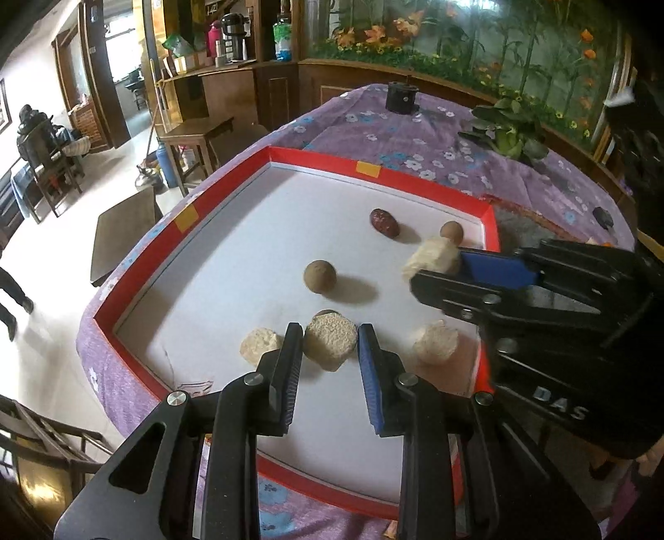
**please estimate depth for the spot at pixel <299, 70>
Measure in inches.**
The camera is 43.4 in from the spot at pixel <299, 70>.

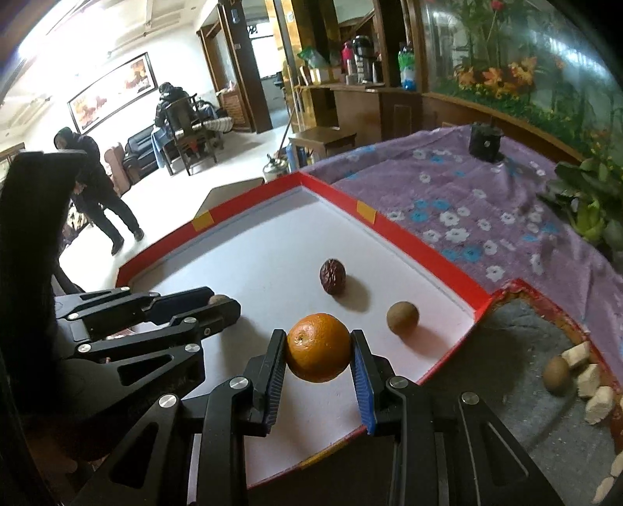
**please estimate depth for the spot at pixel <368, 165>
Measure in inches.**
The camera is 12.6 in from the spot at pixel <368, 165>.

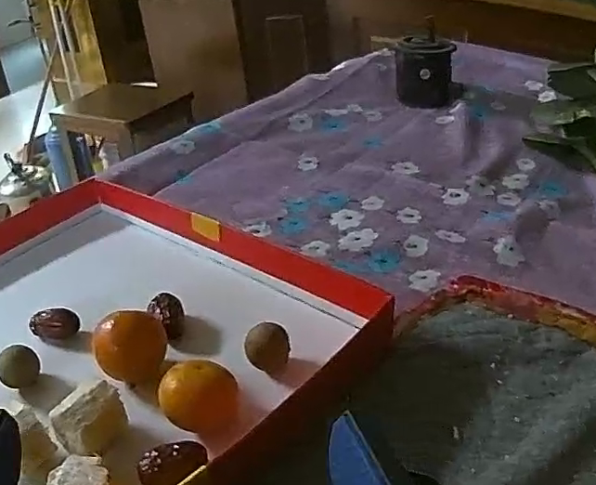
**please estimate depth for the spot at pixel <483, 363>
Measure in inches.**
The camera is 10.5 in from the spot at pixel <483, 363>.

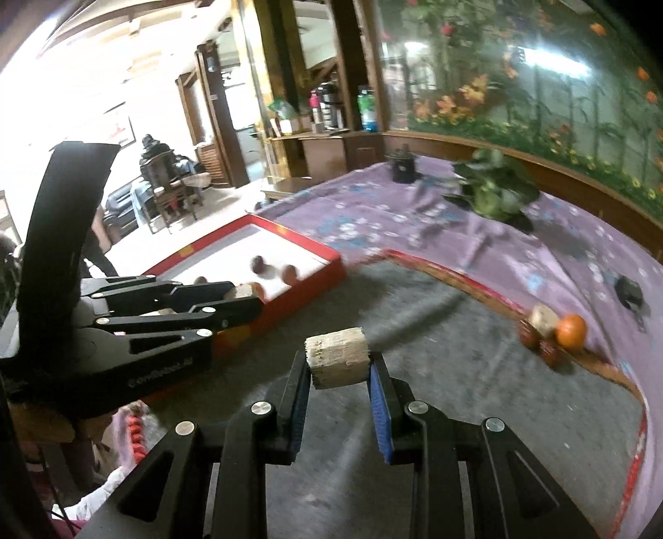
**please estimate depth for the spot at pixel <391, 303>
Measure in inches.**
The camera is 9.9 in from the spot at pixel <391, 303>.

